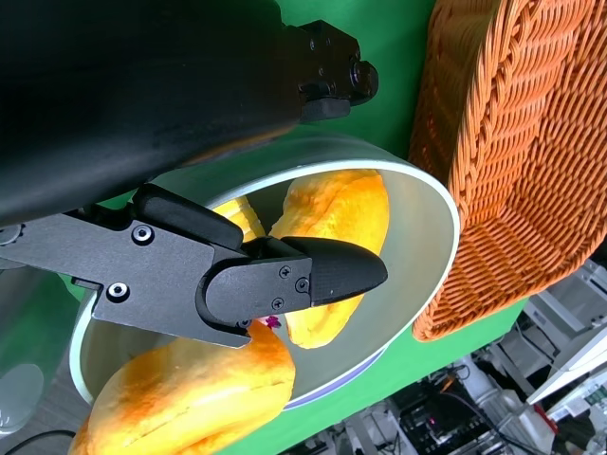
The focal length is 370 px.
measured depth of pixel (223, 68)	82mm
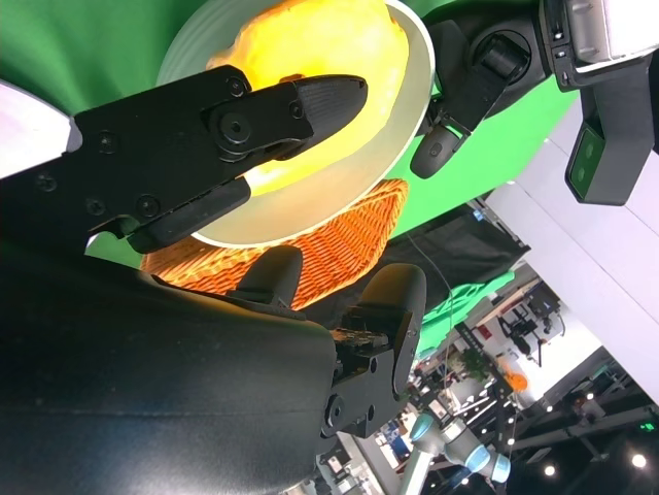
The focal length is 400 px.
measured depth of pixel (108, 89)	256mm
